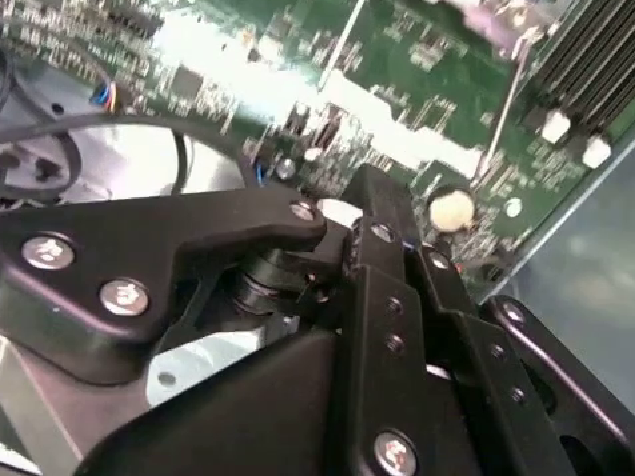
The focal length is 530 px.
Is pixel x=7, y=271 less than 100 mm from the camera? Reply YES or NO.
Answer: YES.
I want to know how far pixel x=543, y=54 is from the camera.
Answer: 196 mm.
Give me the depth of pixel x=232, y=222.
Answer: 103 mm.
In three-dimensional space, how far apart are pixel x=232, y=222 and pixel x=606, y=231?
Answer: 168 mm.
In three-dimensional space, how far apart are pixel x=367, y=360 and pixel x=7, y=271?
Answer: 50 mm.
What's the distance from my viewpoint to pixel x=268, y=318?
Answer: 113 mm.
